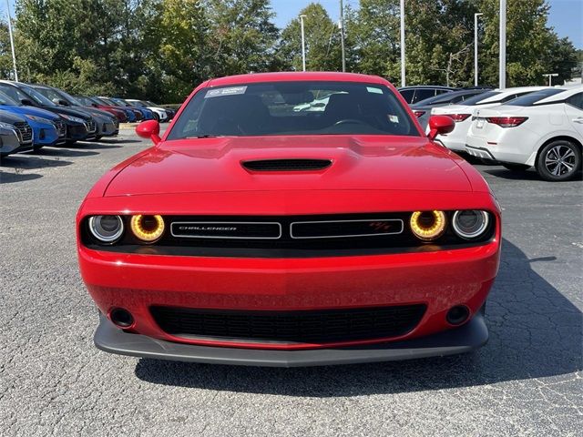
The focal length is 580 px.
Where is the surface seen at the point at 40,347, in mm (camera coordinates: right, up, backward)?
(-1374, -706, -3176)

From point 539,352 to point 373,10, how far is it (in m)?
64.4

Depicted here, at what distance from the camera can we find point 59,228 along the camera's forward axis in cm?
616

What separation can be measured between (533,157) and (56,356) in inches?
300

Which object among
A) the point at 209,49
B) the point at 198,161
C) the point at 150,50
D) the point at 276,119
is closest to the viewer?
the point at 198,161

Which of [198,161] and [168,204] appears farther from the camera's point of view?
[198,161]

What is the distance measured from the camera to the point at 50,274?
449 cm

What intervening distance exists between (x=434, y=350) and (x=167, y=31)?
57149 mm

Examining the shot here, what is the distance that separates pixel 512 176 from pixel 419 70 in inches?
1882

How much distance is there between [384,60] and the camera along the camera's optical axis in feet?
202

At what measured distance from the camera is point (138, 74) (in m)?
49.8

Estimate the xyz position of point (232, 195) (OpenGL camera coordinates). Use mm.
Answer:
(-244, 97, -2412)

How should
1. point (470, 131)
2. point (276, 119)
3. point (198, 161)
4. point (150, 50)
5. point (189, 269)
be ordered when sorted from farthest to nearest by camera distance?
point (150, 50)
point (470, 131)
point (276, 119)
point (198, 161)
point (189, 269)

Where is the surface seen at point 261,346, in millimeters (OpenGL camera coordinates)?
(-126, -545, -2469)

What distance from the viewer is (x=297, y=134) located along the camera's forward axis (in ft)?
11.8

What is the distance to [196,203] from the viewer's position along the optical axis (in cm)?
241

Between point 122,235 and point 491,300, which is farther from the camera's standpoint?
point 491,300

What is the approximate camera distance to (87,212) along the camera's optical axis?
2.50 meters

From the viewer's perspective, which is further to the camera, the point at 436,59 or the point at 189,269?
the point at 436,59

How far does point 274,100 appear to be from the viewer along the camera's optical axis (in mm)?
3959

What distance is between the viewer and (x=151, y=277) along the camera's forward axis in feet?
7.86

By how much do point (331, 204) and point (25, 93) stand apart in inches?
567

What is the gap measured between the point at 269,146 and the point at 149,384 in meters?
1.35
